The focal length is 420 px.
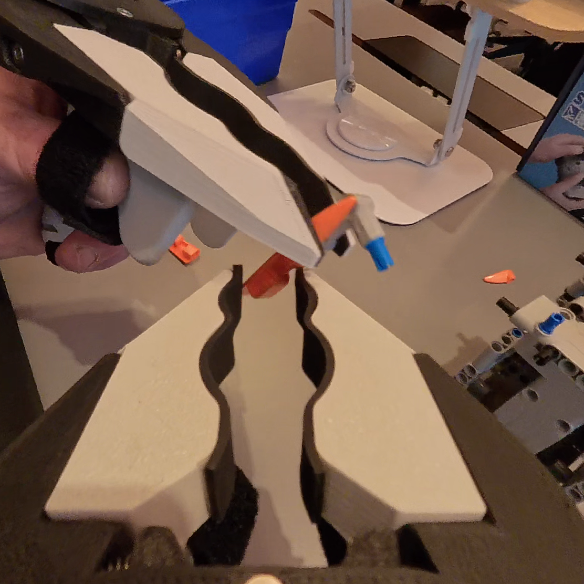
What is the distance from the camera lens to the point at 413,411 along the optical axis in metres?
0.08

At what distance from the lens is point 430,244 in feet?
1.17

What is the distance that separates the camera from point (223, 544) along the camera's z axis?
7.43 inches

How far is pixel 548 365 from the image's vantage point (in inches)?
7.03

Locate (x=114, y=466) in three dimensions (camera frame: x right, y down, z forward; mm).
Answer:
(-29, 29, 66)

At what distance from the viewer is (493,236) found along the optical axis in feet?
1.24

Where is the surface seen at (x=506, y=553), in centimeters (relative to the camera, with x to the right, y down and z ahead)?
(3.0, 3.7, 5.8)

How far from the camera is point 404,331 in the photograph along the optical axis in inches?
11.46

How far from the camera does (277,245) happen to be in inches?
4.74

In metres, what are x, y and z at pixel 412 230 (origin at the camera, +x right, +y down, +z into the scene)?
(0.100, -0.049, 0.364)

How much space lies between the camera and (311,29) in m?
0.63

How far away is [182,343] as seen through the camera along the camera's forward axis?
9.5 centimetres
